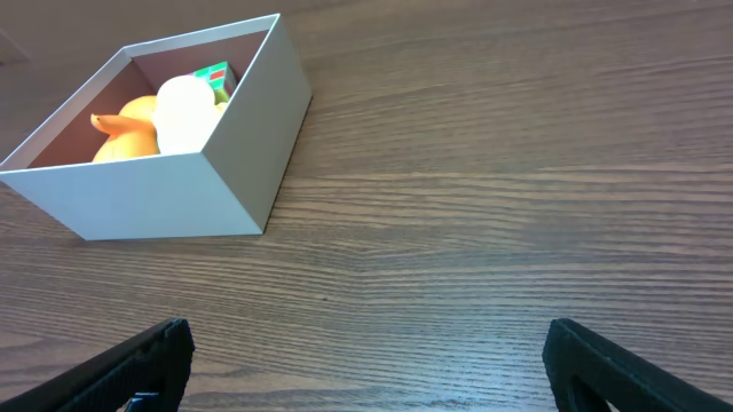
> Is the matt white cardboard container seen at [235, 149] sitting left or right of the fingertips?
Pretty sure it's left.
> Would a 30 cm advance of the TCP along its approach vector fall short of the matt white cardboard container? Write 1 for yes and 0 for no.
0
